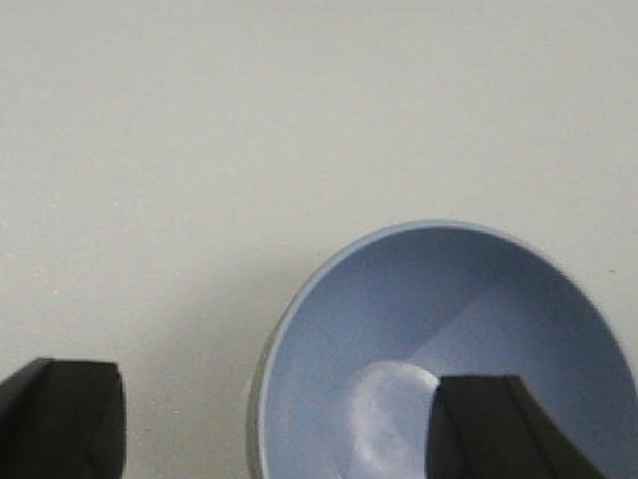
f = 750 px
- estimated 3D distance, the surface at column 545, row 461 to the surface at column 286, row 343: 165 mm
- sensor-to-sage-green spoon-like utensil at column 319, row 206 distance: not in this picture
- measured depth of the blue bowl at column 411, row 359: 297 mm
